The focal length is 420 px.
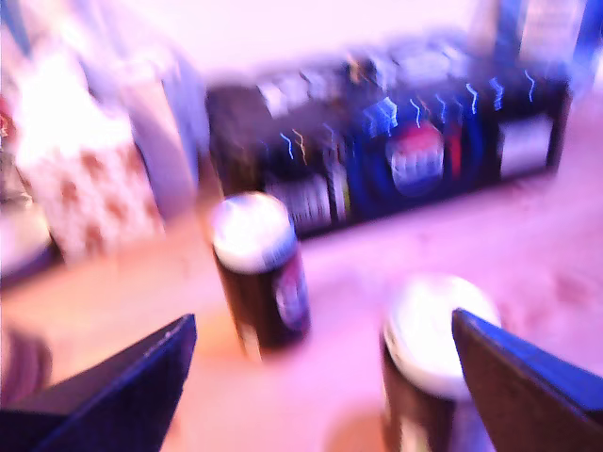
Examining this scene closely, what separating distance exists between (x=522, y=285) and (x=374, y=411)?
0.187 m

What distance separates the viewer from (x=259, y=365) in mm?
348

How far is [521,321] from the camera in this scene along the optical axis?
0.357 metres

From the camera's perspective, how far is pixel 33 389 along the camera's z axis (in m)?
0.347

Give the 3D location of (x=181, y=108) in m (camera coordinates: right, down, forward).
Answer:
(-0.163, -0.158, 0.551)

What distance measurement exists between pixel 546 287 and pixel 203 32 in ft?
1.678

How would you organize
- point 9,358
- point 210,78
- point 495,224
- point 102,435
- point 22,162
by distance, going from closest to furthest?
1. point 102,435
2. point 9,358
3. point 22,162
4. point 495,224
5. point 210,78

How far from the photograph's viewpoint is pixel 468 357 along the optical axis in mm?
119

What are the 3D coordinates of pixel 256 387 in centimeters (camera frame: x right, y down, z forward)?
(-4.0, 12.1, 33.2)

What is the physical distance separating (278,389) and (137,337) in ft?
0.478

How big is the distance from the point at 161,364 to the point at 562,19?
2.275ft

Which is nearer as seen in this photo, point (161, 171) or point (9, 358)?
point (9, 358)

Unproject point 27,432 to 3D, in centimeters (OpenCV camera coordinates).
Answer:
(-4.4, 3.2, 6.7)

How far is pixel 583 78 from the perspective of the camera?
0.645m

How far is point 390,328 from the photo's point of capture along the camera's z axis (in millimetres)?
223

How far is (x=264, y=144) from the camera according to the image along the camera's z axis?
40.5 cm

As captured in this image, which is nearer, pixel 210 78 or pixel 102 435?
pixel 102 435

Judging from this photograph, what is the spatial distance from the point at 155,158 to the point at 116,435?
50.9cm

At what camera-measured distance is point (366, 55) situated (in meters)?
0.611

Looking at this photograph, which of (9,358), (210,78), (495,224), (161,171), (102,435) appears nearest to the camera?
(102,435)

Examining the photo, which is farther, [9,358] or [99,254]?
[99,254]

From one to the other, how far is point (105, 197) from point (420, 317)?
376 millimetres

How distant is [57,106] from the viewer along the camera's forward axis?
17.28 inches
